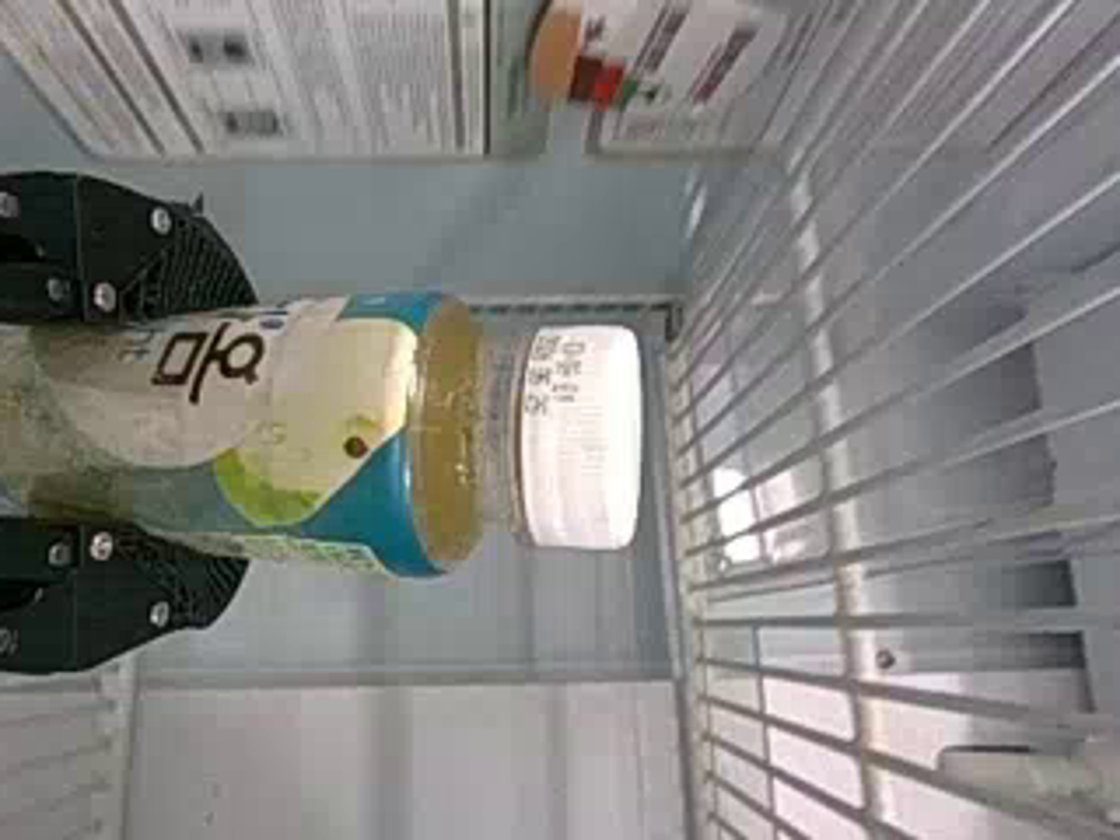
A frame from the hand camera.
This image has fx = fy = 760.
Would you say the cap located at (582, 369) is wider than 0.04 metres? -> no
